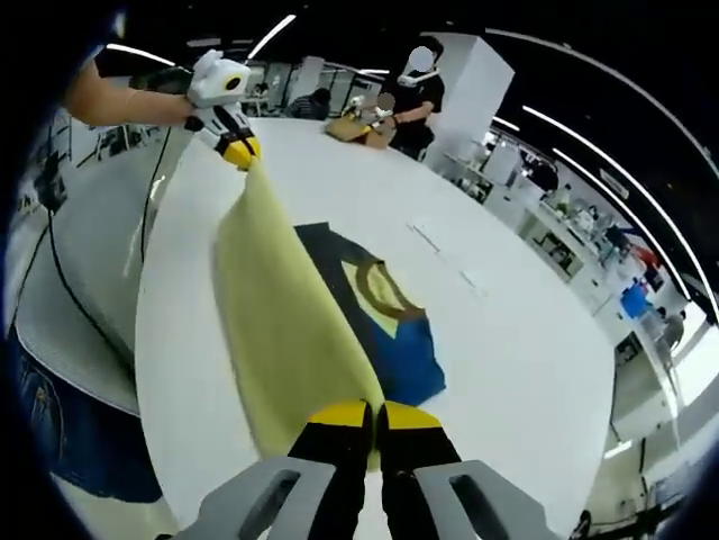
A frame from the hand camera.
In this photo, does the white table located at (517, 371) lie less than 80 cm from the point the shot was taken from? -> yes
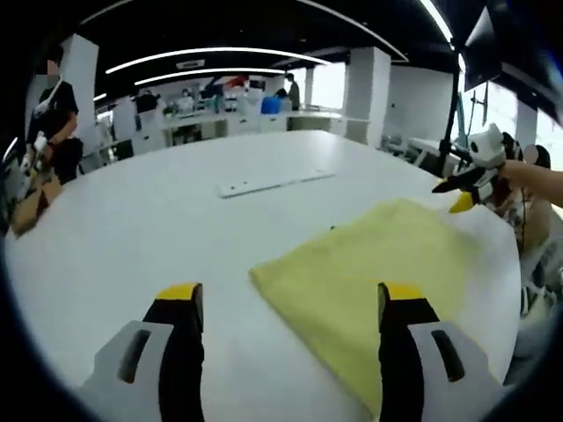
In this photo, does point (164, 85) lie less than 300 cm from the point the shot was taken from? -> no
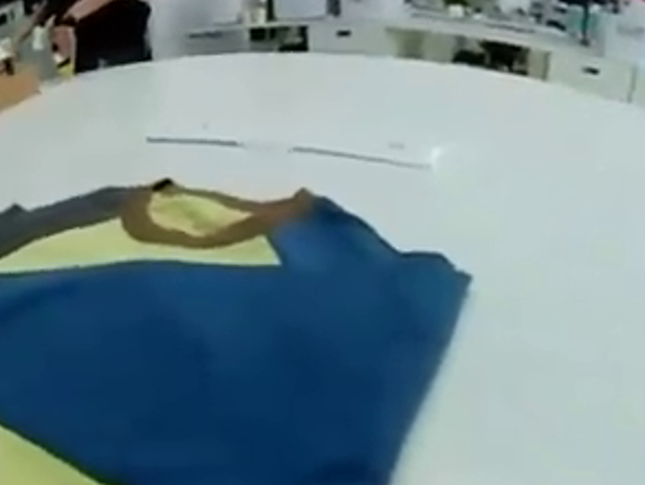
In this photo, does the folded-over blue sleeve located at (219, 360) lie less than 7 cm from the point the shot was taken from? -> no
